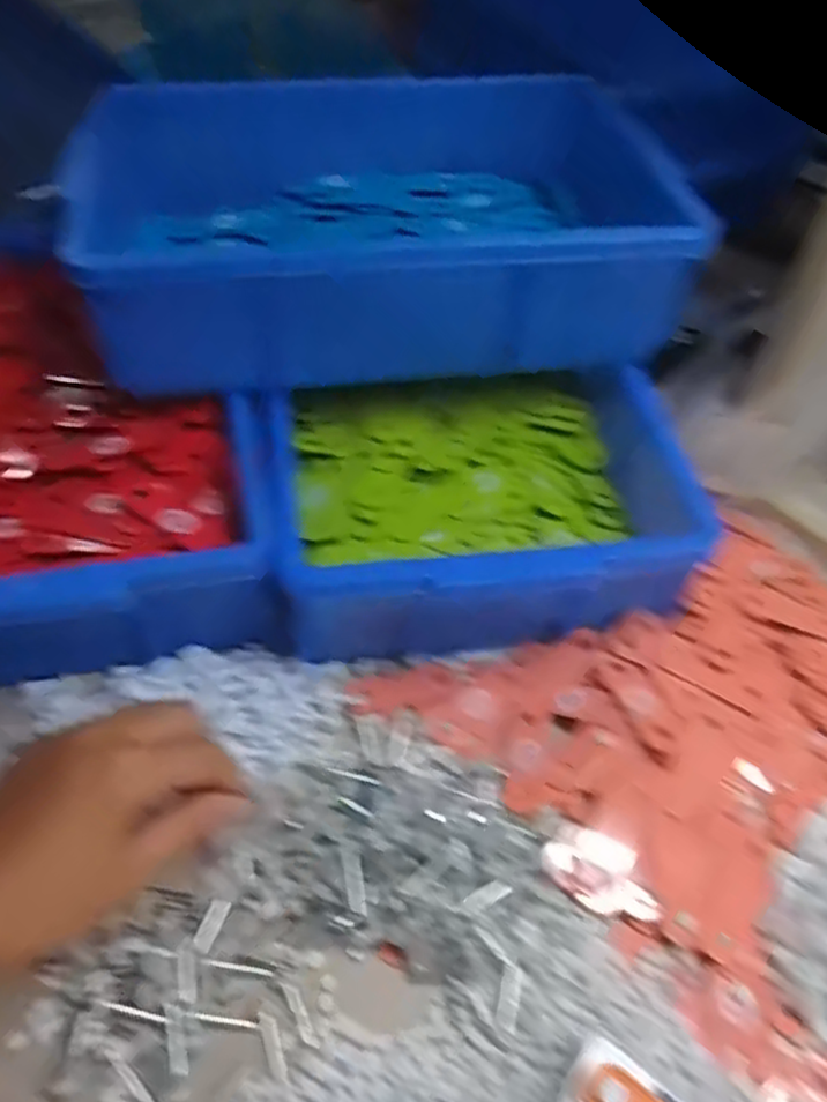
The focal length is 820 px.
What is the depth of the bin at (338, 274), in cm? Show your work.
Edges: (59, 244), (718, 223)
Physical size ≈ 44.1 cm
Size in the image = √((718 - 59)² + (244 - 223)²) = 659 px
Depth = focal length × physical size / size in the image = 820 × 44.1 / 659 = 54.9 cm
